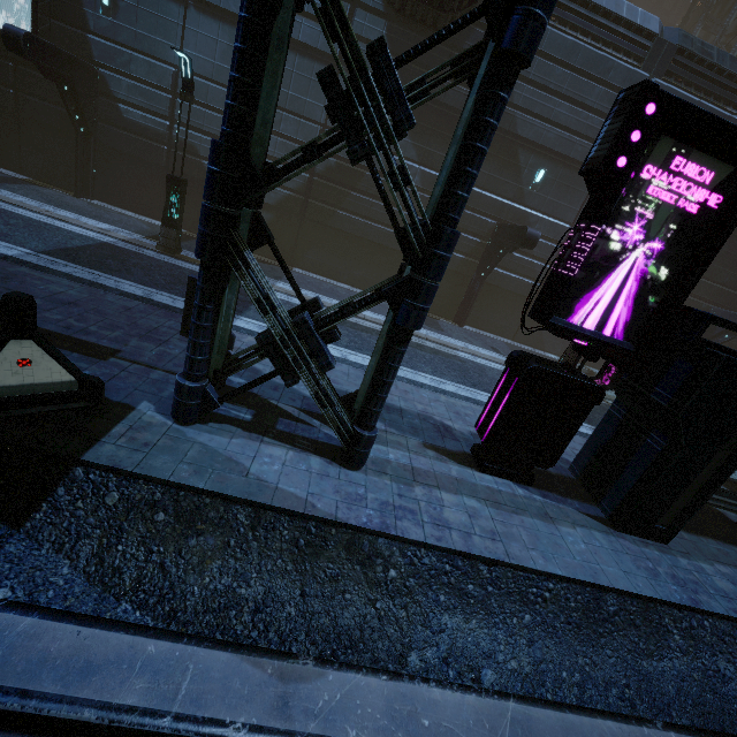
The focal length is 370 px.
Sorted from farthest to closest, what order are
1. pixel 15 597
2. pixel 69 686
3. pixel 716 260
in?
pixel 716 260 → pixel 15 597 → pixel 69 686

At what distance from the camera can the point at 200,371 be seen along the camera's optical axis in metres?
5.12

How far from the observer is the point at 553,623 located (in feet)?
16.6

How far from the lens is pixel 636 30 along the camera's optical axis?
14.7m

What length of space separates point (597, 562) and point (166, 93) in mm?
20459

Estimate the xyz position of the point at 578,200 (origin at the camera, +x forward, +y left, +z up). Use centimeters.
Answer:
(1681, -959, 764)

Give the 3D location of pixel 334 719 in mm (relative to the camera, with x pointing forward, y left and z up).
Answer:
(3199, 295, -3044)

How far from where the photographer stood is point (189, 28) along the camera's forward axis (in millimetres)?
14164

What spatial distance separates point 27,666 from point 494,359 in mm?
14189

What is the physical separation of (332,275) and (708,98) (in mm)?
17674

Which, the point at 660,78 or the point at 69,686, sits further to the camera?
the point at 660,78

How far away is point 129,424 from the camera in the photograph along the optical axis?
4996 mm

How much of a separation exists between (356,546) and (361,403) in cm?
198

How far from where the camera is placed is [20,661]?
9.43 ft

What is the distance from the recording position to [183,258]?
41.9 feet

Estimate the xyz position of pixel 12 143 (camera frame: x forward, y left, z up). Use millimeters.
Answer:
(15586, 15075, 9522)

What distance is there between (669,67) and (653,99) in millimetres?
16262

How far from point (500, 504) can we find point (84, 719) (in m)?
5.51

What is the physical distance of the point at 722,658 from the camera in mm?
5492

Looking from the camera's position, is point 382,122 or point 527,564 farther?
point 527,564

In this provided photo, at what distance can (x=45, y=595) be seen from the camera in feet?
12.4

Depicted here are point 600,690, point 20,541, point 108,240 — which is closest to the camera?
point 20,541

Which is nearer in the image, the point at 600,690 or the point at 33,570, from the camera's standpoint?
the point at 33,570
